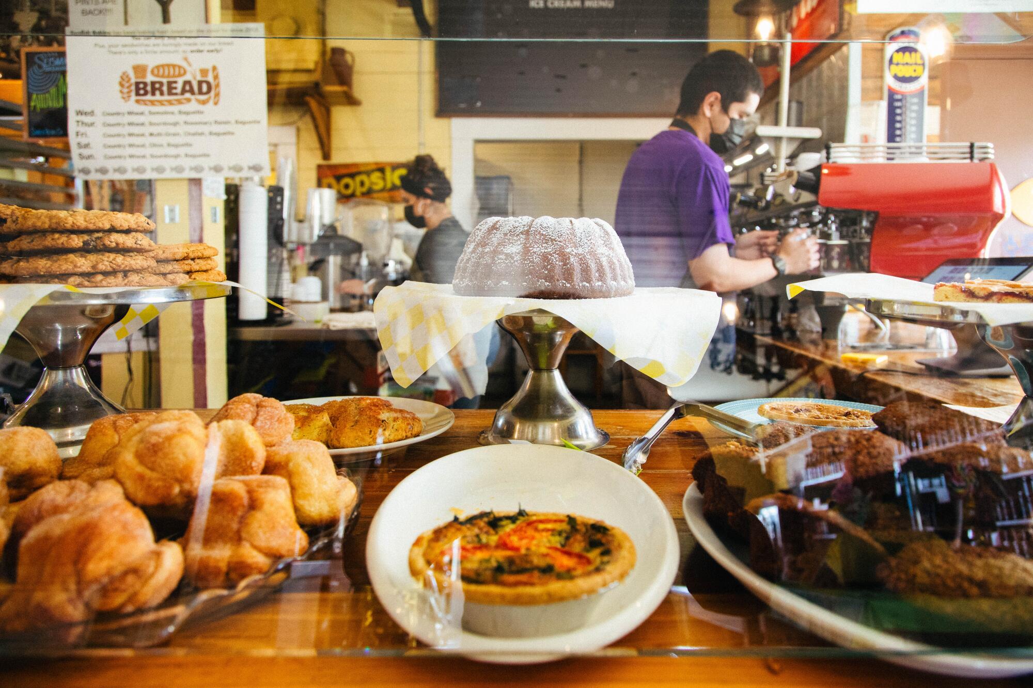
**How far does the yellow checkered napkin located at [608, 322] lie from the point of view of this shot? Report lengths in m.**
0.720 metres

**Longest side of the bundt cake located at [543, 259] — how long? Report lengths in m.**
0.210 metres

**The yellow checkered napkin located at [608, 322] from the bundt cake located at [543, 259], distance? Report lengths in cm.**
13.1 centimetres

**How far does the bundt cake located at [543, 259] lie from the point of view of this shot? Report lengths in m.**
0.801 metres

